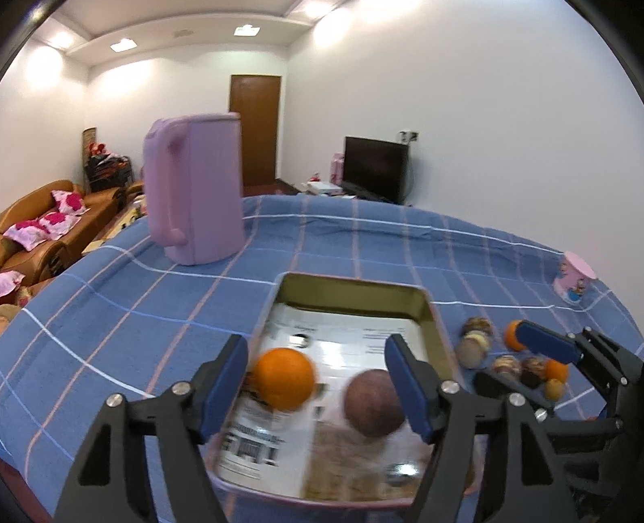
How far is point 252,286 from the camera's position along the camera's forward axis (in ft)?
0.958

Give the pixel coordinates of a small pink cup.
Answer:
(575, 277)

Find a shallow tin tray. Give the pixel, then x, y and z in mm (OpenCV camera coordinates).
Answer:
(355, 283), at (33, 22, 244)

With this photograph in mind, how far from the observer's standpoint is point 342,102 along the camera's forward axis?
7.234ft

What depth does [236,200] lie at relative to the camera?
35.6 cm

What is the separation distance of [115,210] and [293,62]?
3426mm

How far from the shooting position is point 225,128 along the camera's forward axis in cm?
28.4

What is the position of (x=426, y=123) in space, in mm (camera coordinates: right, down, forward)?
(709, -943, 1387)

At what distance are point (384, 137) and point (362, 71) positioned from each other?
781mm

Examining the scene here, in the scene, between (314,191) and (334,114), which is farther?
(334,114)

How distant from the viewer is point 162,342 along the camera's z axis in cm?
19.1

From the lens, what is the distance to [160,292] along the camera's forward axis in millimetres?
258

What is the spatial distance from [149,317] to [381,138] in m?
2.063

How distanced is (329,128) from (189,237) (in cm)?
269.4

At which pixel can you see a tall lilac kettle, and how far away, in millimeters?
[197,188], 286 millimeters

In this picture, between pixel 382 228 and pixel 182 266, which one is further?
pixel 382 228

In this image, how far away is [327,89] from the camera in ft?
7.824

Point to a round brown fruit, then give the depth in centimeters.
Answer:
[373, 402], 12.5 centimeters

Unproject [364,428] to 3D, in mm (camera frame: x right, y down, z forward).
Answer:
(27, 101, 124)

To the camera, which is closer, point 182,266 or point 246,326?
point 246,326

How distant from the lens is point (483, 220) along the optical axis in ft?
3.840
